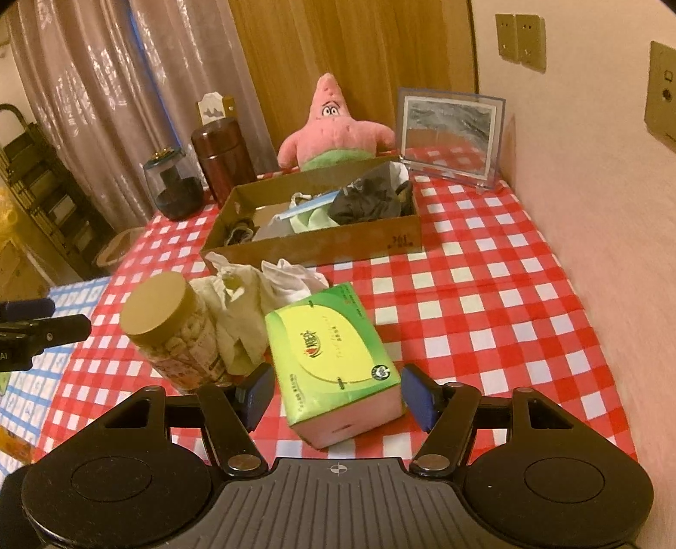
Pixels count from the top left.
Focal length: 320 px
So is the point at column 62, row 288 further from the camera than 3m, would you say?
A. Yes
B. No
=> B. No
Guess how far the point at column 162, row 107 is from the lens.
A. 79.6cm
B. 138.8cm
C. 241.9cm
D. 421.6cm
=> B. 138.8cm
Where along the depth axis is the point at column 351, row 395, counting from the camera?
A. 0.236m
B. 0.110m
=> A. 0.236m
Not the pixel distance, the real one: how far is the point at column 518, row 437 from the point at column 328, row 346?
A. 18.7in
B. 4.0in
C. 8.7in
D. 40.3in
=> C. 8.7in
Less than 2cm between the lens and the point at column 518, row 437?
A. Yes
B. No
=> B. No
